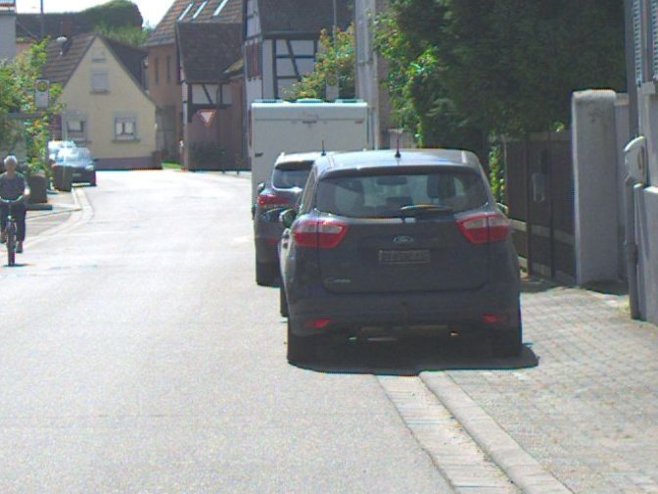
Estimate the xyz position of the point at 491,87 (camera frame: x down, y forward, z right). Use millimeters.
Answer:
(-1850, 39474, 1900)

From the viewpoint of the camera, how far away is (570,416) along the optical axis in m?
20.1

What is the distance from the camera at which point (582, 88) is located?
38187mm

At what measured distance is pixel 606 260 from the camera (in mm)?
34741

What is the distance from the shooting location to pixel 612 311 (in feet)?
102

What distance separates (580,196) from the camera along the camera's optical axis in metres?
37.9

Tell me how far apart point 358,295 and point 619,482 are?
9222mm

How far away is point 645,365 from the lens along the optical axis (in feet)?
77.6

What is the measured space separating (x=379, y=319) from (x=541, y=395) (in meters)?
3.41

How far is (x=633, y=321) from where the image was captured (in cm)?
2886

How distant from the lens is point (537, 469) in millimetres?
16486

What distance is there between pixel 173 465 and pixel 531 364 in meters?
8.33

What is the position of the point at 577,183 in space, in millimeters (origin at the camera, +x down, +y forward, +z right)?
(-707, 38192, 2810)

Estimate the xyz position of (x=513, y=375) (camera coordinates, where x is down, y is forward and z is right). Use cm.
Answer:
(90, 2376, 130)

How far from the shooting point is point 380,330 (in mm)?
25463

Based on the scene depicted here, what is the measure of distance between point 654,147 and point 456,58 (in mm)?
19851
